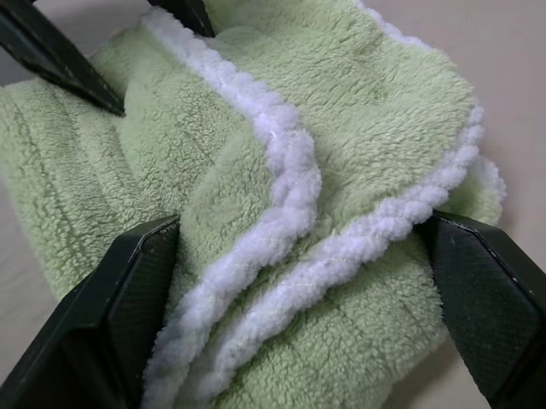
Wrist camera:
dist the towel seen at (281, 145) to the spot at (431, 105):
0.045 metres
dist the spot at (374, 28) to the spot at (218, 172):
0.074 metres
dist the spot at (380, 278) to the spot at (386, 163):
0.029 metres
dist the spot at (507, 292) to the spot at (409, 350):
0.025 metres
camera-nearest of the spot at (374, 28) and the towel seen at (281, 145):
The towel seen at (281, 145)
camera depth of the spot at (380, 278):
0.081 metres
